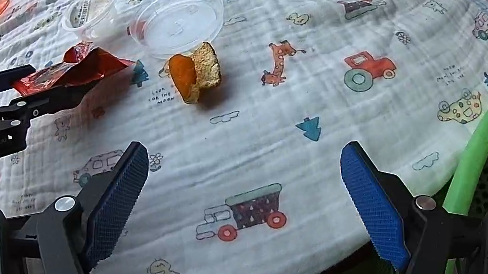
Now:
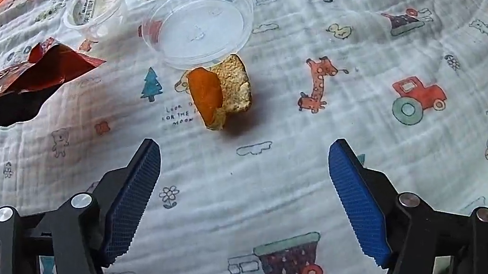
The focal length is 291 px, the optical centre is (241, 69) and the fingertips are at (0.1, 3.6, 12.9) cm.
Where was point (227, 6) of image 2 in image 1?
[202, 5]
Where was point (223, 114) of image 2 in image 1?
[197, 90]
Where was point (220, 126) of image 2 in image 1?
[195, 100]
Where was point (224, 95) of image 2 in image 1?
[198, 76]
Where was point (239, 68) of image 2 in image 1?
[210, 52]
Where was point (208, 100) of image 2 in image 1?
[184, 79]
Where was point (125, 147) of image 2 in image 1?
[118, 126]
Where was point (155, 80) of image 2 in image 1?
[142, 69]
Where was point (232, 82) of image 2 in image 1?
[205, 64]
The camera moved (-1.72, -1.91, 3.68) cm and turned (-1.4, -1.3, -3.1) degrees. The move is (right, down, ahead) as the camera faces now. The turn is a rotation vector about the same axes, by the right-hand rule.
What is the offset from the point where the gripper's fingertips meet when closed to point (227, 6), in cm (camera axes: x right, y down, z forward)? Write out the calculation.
Same point in image 1: (202, 5)
Lens distortion: small
With the camera's turn undone = (202, 5) rotated by (1.4, 1.3, 3.1) degrees = (212, -4)
Disparity in x = 212 − 227 = -15 px
Pixels from centre = 212 − 241 = -29 px
Depth = (focal length × move right − pixels from centre × move ahead) ÷ disparity = (291 × (-1.72) − (-29) × 3.68) ÷ (-15) = (-500.52 − (-106.72)) ÷ (-15) = -393.8 ÷ (-15) = 26.3 cm
Right of the camera = (x − centre x) × depth ÷ focal length = (227 − 241) × 26.3 ÷ 291 = -1.3 cm
Down from the camera = (y − centre y) × depth ÷ focal length = (6 − 69) × 26.3 ÷ 291 = -5.7 cm
Offset = (right, down, depth) − fingertips = (-1.3, -5.7, 26.3) − (0.1, 3.6, 12.9) = (-1.4, -9.3, 13.4) cm
Between the fingers? no
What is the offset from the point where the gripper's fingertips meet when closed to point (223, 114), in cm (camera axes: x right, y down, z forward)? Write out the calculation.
Same point in image 1: (197, 90)
Lens distortion: small
With the camera's turn undone = (197, 90) rotated by (1.4, 1.3, 3.1) degrees = (203, 81)
Disparity in y = 81 − 114 = -33 px
Pixels from centre = 81 − 69 = 12 px
Depth = (focal length × move down − pixels from centre × move ahead) ÷ disparity = (291 × (-1.91) − 12 × 3.68) ÷ (-33) = (-555.81 − 44.16) ÷ (-33) = -599.97 ÷ (-33) = 18.2 cm
Right of the camera = (x − centre x) × depth ÷ focal length = (223 − 241) × 18.2 ÷ 291 = -1.1 cm
Down from the camera = (y − centre y) × depth ÷ focal length = (114 − 69) × 18.2 ÷ 291 = 2.8 cm
Offset = (right, down, depth) − fingertips = (-1.1, 2.8, 18.2) − (0.1, 3.6, 12.9) = (-1.2, -0.8, 5.3) cm
Between the fingers? no
